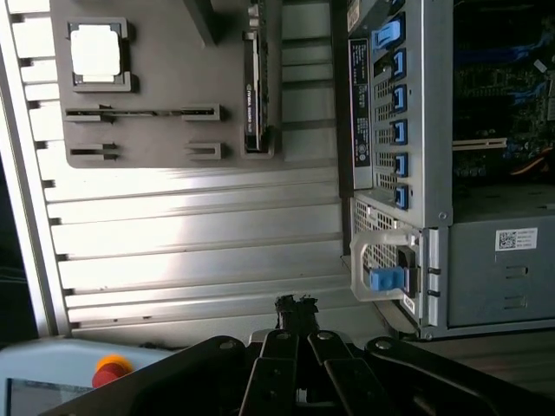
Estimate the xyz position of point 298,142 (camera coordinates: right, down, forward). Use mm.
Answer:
(23, -72, 351)

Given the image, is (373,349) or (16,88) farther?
(16,88)

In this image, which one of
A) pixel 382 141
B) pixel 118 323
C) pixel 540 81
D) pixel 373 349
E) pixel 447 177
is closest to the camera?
pixel 373 349

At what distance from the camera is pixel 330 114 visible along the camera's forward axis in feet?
1.14

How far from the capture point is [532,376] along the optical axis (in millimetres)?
399

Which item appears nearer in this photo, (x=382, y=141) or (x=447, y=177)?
(x=447, y=177)

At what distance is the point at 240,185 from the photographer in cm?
35.8

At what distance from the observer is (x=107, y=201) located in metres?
0.36

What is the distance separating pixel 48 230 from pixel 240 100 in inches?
9.70

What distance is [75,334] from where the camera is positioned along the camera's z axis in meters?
0.38

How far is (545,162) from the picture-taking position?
0.30 m

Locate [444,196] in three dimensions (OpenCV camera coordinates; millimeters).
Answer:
(95, -9, 193)

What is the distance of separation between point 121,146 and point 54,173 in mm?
81

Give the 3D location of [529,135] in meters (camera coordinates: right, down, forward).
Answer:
(0.253, -0.077, 0.337)

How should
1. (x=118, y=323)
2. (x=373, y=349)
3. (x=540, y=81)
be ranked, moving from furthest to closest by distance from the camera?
(x=118, y=323), (x=540, y=81), (x=373, y=349)

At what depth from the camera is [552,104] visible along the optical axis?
32.5cm

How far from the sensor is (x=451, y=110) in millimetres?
186

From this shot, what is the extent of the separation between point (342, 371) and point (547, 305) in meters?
0.20

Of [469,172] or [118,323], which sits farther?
[118,323]

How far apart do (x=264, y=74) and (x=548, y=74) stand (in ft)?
0.91

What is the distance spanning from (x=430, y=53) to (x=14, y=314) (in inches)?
63.68

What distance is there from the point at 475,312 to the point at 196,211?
265mm

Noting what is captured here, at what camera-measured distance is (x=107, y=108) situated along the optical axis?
0.32m
